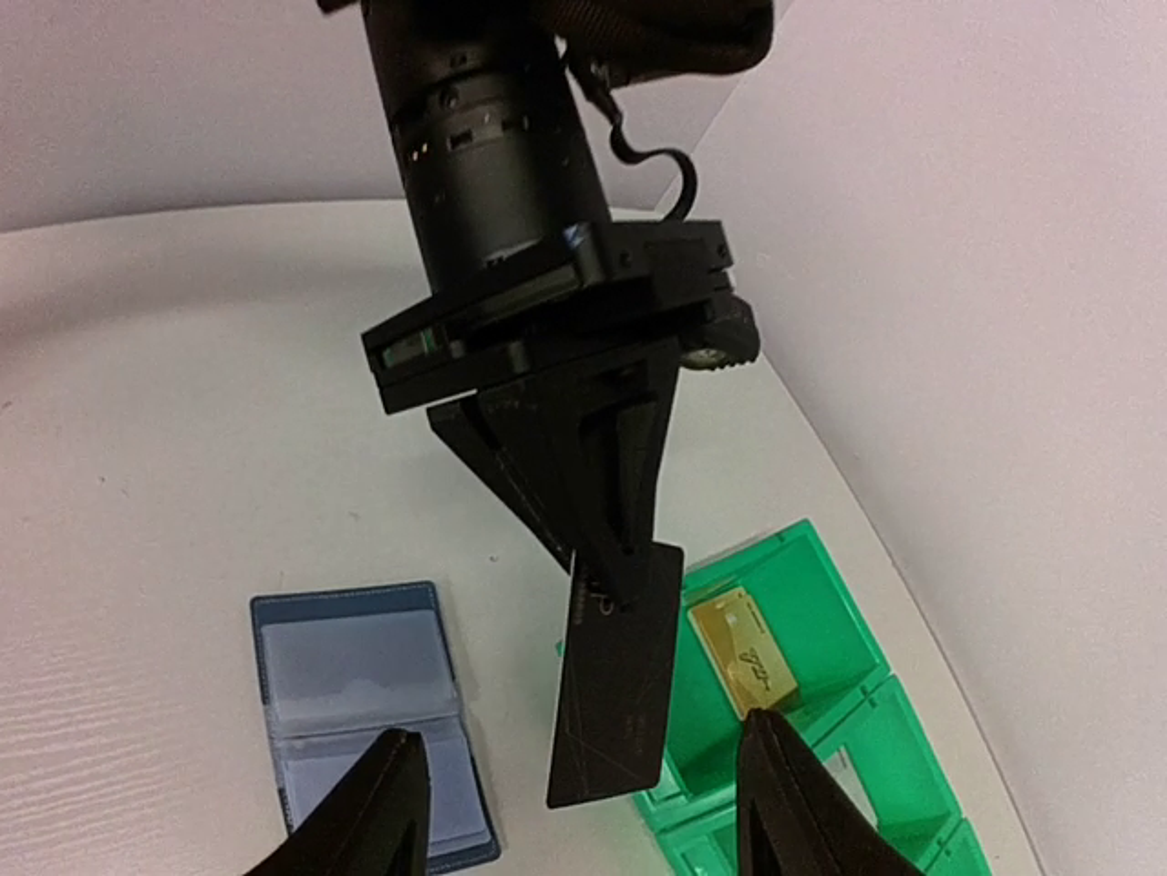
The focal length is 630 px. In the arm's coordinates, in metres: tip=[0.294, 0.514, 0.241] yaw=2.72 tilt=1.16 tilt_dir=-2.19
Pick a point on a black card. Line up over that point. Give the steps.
Black card: pixel (619, 701)
Where the gripper would land: (374, 814)
Gap right in the picture ≈ 0.051 m
Gap up in the picture ≈ 0.031 m
Picture right, in the arm's axes = (cos(yaw), sin(yaw)) = (cos(2.72), sin(2.72)) = (-0.912, 0.409)
Picture up, in the arm's axes = (-sin(yaw), cos(yaw)) = (-0.409, -0.912)
Move = gap right · picture right + gap up · picture up = 0.051 · (-0.912, 0.409) + 0.031 · (-0.409, -0.912) = (-0.059, -0.007) m
New position = tip + move = (0.294, 0.514) + (-0.059, -0.007) = (0.235, 0.507) m
Distance to move = √((-0.059)² + (-0.007)²) = 0.059 m
Lined up before moving (within 0.02 m)? 0.059 ≥ 0.02, so no
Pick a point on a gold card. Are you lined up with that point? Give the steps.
Gold card: pixel (739, 659)
Where the gripper would land: (374, 814)
Gap right in the picture ≈ 0.229 m
Gap up in the picture ≈ 0.108 m
Picture right, in the arm's axes = (cos(yaw), sin(yaw)) = (cos(2.72), sin(2.72)) = (-0.912, 0.409)
Picture up, in the arm's axes = (-sin(yaw), cos(yaw)) = (-0.409, -0.912)
Move = gap right · picture right + gap up · picture up = 0.229 · (-0.912, 0.409) + 0.108 · (-0.409, -0.912) = (-0.253, -0.005) m
New position = tip + move = (0.294, 0.514) + (-0.253, -0.005) = (0.041, 0.509) m
Distance to move = √((-0.253)² + (-0.005)²) = 0.253 m
Lined up (within 0.02 m)? 0.253 ≥ 0.02, so no
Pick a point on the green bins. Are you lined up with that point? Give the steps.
Green bins: pixel (821, 604)
Where the gripper would land: (374, 814)
Gap right in the picture ≈ 0.262 m
Gap up in the picture ≈ 0.131 m
Picture right, in the arm's axes = (cos(yaw), sin(yaw)) = (cos(2.72), sin(2.72)) = (-0.912, 0.409)
Picture up, in the arm's axes = (-sin(yaw), cos(yaw)) = (-0.409, -0.912)
Move = gap right · picture right + gap up · picture up = 0.262 · (-0.912, 0.409) + 0.131 · (-0.409, -0.912) = (-0.293, -0.012) m
New position = tip + move = (0.294, 0.514) + (-0.293, -0.012) = (0.001, 0.502) m
Distance to move = √((-0.293)² + (-0.012)²) = 0.293 m
Lined up (within 0.02 m)? 0.293 ≥ 0.02, so no
